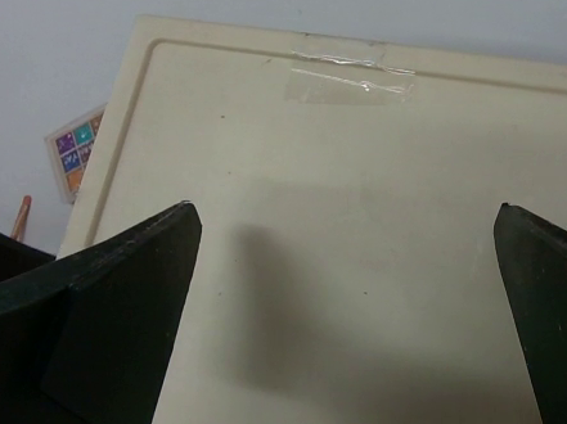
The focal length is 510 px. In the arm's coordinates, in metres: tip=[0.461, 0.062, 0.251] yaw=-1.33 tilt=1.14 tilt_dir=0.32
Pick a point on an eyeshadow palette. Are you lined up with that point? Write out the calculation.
Eyeshadow palette: at (70, 144)
Where the gripper would land, going straight down: (353, 220)
Gap right in the image ≈ -0.310 m
Gap up in the image ≈ 0.107 m
Image right, in the arm's axes = (cos(yaw), sin(yaw)) = (cos(-1.33), sin(-1.33)) = (0.238, -0.971)
Image up, in the arm's axes = (-sin(yaw), cos(yaw)) = (0.971, 0.238)
Move = gap right * image right + gap up * image up = -0.310 * (0.238, -0.971) + 0.107 * (0.971, 0.238) = (0.030, 0.326) m
Goal = tip + move = (0.461, 0.062) + (0.030, 0.326) = (0.491, 0.388) m
Length of the move = sqrt(0.030^2 + 0.326^2) = 0.327 m
Lined up (within 0.02 m)? 0.327 >= 0.02, so no
